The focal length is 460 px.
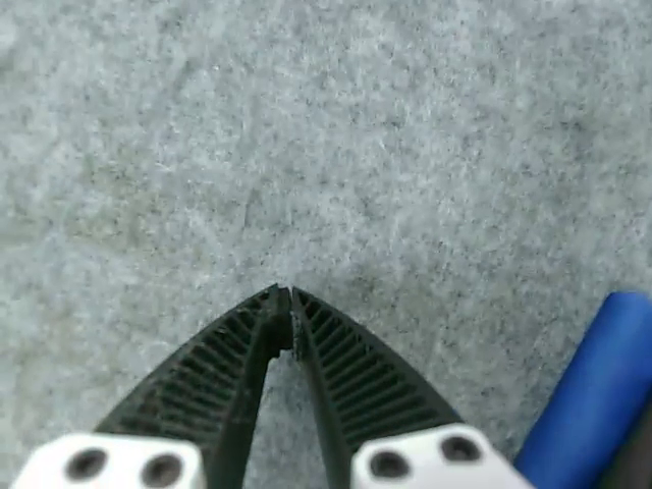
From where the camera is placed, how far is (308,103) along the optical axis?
0.140 metres

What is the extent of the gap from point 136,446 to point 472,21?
5.70 inches

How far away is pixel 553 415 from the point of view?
0.431ft

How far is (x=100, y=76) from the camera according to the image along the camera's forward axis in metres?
0.137

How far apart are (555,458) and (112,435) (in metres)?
0.112

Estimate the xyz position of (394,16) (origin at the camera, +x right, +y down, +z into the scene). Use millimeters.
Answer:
(23, -68, 143)

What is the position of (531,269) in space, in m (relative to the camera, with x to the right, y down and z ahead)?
(0.064, 0.009, 0.141)

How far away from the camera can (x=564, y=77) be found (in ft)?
0.476

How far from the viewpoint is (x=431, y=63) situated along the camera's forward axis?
14.3 cm

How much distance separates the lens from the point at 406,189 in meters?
0.141

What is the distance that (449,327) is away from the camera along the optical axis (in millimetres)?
139

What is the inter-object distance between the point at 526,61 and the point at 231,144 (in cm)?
9.5

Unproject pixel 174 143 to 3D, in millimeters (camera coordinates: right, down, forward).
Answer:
(-43, -28, 137)

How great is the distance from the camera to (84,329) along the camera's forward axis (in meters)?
0.133

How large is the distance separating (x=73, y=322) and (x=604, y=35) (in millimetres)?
184

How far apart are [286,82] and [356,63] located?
0.86 inches

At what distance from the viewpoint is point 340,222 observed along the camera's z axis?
0.139m

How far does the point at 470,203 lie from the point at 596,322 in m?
0.050
